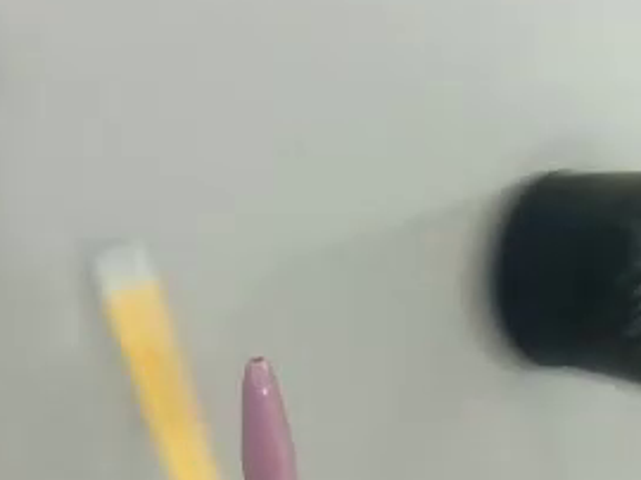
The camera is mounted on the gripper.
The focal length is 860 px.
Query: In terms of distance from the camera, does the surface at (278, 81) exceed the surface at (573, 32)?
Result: no
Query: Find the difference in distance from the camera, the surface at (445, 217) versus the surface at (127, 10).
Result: 5.9 centimetres
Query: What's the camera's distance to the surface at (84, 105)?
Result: 26.5 centimetres
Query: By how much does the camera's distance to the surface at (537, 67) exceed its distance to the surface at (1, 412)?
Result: 9.0 centimetres
